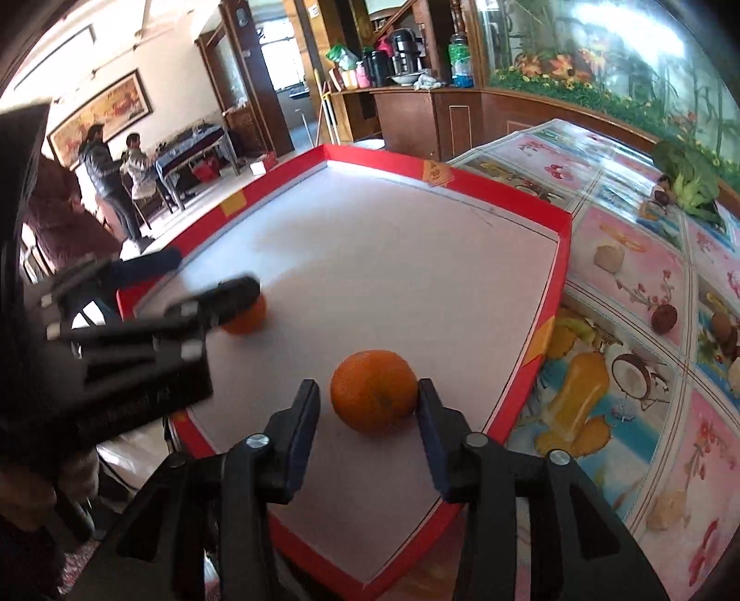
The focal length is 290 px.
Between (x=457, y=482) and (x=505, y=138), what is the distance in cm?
41.7

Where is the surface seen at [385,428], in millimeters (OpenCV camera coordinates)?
(7, 44, 103)

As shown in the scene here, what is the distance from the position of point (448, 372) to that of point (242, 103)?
13.203ft

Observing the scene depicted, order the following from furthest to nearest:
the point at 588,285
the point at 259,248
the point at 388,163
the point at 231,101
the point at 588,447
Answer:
the point at 231,101, the point at 388,163, the point at 259,248, the point at 588,285, the point at 588,447

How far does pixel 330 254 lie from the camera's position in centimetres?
18.8

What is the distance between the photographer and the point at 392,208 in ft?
0.697

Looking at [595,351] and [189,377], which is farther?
[595,351]

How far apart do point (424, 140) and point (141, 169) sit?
2.997 m

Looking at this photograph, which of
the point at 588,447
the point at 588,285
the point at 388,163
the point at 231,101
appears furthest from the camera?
the point at 231,101

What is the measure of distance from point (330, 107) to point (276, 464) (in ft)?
6.735

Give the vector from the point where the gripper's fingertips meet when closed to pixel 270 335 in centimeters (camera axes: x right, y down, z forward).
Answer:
(-5.5, -2.4, 2.3)

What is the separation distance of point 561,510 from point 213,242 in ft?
0.906

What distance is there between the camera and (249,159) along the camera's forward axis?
10.390 ft

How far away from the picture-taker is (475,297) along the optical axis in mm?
146

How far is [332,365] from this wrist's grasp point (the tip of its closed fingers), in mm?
21

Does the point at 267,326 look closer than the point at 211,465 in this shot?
No

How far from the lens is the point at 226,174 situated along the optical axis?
308.4 centimetres

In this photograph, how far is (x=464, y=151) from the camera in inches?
47.35

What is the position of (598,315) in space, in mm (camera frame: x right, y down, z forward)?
(143, 1, 134)

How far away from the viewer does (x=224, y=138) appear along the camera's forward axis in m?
2.564

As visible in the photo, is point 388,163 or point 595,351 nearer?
point 595,351

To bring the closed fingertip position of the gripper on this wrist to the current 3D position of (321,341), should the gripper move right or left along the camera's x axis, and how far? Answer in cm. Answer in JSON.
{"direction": "left", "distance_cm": 2.4}

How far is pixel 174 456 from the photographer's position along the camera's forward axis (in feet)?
0.207

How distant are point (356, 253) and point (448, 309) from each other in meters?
0.073

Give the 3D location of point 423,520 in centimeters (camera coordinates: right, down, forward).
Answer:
(2.2, 7.9, 8.6)

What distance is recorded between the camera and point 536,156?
0.908ft

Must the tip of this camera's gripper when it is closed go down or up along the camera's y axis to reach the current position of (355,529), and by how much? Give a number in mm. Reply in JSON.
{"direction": "down", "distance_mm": 46}
